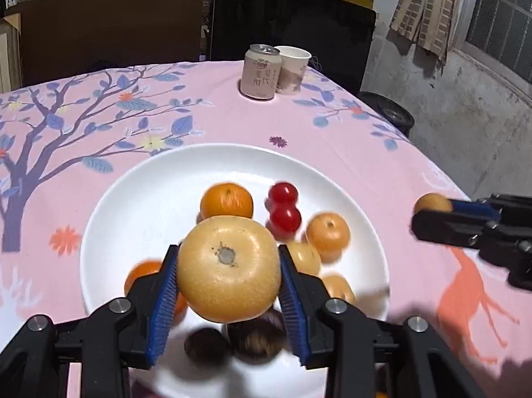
The range from the camera to the white plate is 24.9 cm.
In reality, the large yellow pear is 3.9 cm wide.
The distance between the camera and the large yellow pear comes out to 9.4 cm.
